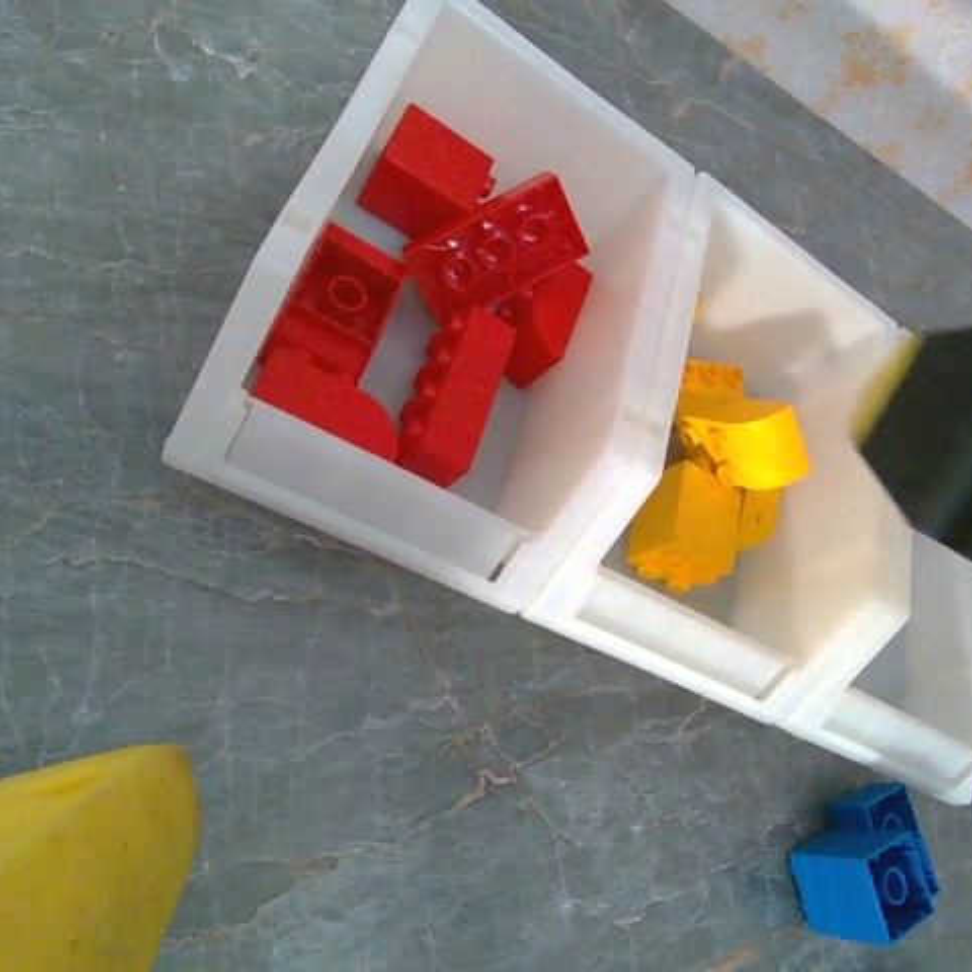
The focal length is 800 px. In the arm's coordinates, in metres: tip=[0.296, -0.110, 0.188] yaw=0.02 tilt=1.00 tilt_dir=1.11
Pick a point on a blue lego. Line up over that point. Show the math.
Blue lego: pixel (861, 889)
Going straight down, the gripper lands at: (234, 803)
Offset right in the image ≈ 0.222 m
Offset up in the image ≈ -0.031 m
Image right, in the arm's axes = (cos(yaw), sin(yaw)) = (cos(0.02), sin(0.02)) = (1.000, 0.020)
Image up, in the arm's axes = (-sin(yaw), cos(yaw)) = (-0.020, 1.000)
Move = offset right * image right + offset up * image up = 0.222 * (1.000, 0.020) + (-0.031) * (-0.020, 1.000) = (0.223, -0.027) m
Goal = tip + move = (0.296, -0.110) + (0.223, -0.027) = (0.519, -0.137) m
Distance to move = sqrt(0.223^2 + (-0.027)^2) = 0.225 m
Lined up before moving (within 0.02 m)? 0.225 >= 0.02, so no
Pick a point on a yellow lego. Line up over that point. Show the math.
Yellow lego: pixel (683, 545)
Going straight down, the gripper lands at: (234, 803)
Offset right in the image ≈ 0.144 m
Offset up in the image ≈ 0.093 m
Image right, in the arm's axes = (cos(yaw), sin(yaw)) = (cos(0.02), sin(0.02)) = (1.000, 0.020)
Image up, in the arm's axes = (-sin(yaw), cos(yaw)) = (-0.020, 1.000)
Move = offset right * image right + offset up * image up = 0.144 * (1.000, 0.020) + 0.093 * (-0.020, 1.000) = (0.142, 0.096) m
Goal = tip + move = (0.296, -0.110) + (0.142, 0.096) = (0.438, -0.014) m
Distance to move = sqrt(0.142^2 + 0.096^2) = 0.171 m
Lined up before moving (within 0.02 m)? 0.171 >= 0.02, so no
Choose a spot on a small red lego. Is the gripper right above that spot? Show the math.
Small red lego: pixel (430, 177)
Going straight down, the gripper lands at: (234, 803)
Offset right in the image ≈ 0.030 m
Offset up in the image ≈ 0.217 m
Image right, in the arm's axes = (cos(yaw), sin(yaw)) = (cos(0.02), sin(0.02)) = (1.000, 0.020)
Image up, in the arm's axes = (-sin(yaw), cos(yaw)) = (-0.020, 1.000)
Move = offset right * image right + offset up * image up = 0.030 * (1.000, 0.020) + 0.217 * (-0.020, 1.000) = (0.026, 0.218) m
Goal = tip + move = (0.296, -0.110) + (0.026, 0.218) = (0.322, 0.108) m
Distance to move = sqrt(0.026^2 + 0.218^2) = 0.220 m
Lined up (within 0.02 m)? 0.220 >= 0.02, so no
